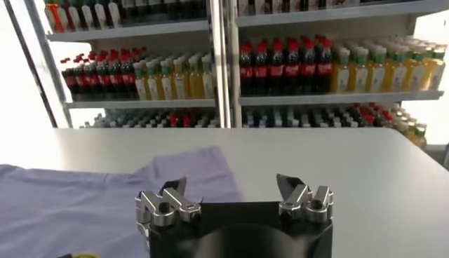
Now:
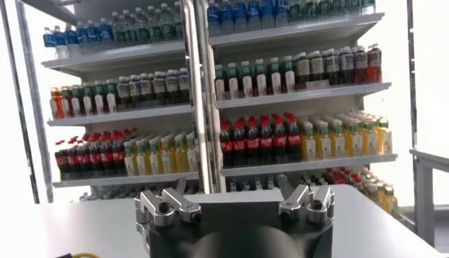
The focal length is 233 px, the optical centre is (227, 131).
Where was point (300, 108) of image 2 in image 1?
[337, 29]
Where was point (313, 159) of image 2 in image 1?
[342, 92]
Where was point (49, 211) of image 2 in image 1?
[61, 137]
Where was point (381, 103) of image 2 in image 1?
[441, 26]
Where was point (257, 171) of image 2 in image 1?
[278, 102]
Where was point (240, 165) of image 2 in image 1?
[259, 94]
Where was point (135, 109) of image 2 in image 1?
[142, 24]
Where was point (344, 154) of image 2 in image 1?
[380, 88]
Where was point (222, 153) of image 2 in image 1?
[240, 79]
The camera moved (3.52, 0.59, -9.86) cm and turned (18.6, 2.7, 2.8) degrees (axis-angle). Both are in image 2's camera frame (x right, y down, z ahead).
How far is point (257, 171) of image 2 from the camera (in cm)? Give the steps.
Match in image 1: (278, 102)
Lens distortion: small
With the camera's turn undone = (278, 102) rotated by (-18.6, -2.7, -2.8) degrees = (267, 176)
Shift in x = 267 - 257 = 10 px
Pixels from centre = 267 - 227 = 40 px
Depth = (focal length × move right - pixels from centre × move ahead) / shift = (233 × 3.52 - 40 × (-9.86)) / 10 = (820.16 - (-394.4)) / 10 = 1214.56 / 10 = 121.5 cm
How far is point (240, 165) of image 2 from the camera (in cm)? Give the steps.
Match in image 1: (259, 94)
Lens distortion: small
With the camera's turn undone = (259, 94) rotated by (-18.6, -2.7, -2.8) degrees = (248, 169)
Shift in x = 248 - 240 = 8 px, too small to triangulate
Depth by eye ≈ 124.4 cm
